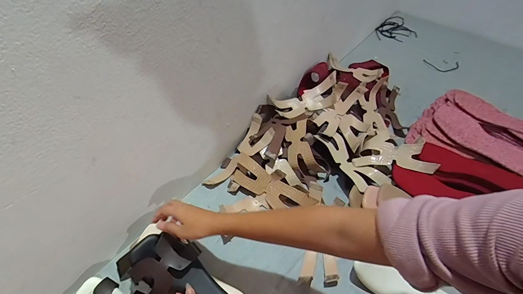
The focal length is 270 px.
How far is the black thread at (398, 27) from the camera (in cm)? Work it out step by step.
Endpoints: (374, 31), (416, 31)
Real size ≈ 17.9 cm
Size in pixels = 416 - 374 = 42 px
Depth = focal length × real size / size in pixels = 270 × 17.9 / 42 = 115.1 cm
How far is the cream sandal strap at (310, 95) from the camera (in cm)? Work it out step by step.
Endpoints: (273, 104), (336, 77)
Real size ≈ 19.3 cm
Size in pixels = √((336 - 273)² + (104 - 77)²) = 69 px
Depth = focal length × real size / size in pixels = 270 × 19.3 / 69 = 75.5 cm
